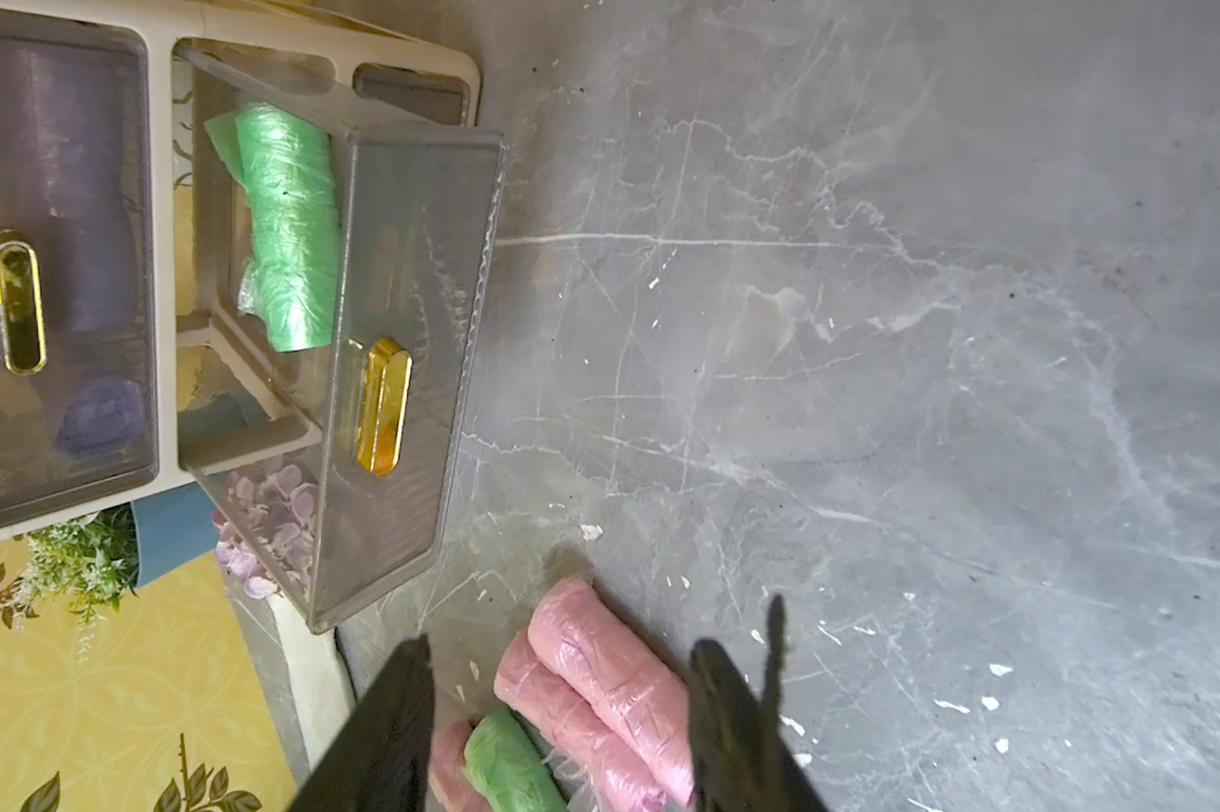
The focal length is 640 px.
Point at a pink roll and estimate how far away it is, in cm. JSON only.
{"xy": [584, 645], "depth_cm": 31.2}
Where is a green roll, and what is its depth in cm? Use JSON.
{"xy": [508, 771], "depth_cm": 37.4}
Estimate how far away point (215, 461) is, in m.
0.32
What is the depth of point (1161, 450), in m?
0.18
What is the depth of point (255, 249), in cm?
28.8
